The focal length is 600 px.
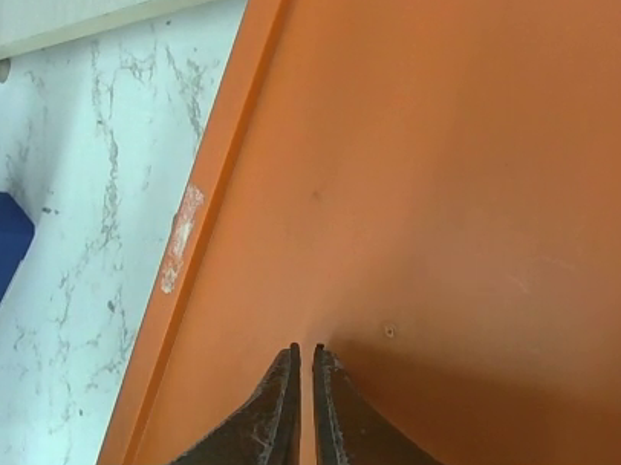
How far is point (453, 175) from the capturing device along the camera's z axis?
5.29 inches

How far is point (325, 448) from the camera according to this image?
0.087 metres

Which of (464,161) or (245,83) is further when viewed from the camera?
(245,83)

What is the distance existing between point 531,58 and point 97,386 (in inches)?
16.71

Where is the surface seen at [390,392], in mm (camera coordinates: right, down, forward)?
(19, 38, 139)

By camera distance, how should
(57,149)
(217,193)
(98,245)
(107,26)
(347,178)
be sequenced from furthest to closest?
(57,149)
(98,245)
(107,26)
(217,193)
(347,178)

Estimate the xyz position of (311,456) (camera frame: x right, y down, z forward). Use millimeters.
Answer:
(0, 42, 110)

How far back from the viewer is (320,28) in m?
0.161

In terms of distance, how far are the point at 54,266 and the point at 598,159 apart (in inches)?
18.99

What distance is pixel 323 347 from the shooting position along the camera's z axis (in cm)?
14.6

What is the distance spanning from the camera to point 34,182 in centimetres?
54.2

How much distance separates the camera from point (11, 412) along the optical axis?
53.9 centimetres

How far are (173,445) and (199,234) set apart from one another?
67 millimetres

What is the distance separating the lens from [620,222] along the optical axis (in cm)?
11.2

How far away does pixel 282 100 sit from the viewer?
167mm

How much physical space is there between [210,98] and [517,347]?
324 mm

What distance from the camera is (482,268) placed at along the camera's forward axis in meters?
0.128

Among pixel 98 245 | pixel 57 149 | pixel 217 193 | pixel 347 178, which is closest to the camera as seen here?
pixel 347 178

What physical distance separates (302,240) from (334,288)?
16mm

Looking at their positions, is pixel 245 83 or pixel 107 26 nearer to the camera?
pixel 245 83

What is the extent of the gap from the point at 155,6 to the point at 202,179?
0.215 m

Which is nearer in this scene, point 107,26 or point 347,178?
point 347,178

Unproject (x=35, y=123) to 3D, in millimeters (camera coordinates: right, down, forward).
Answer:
(-247, -98, 548)
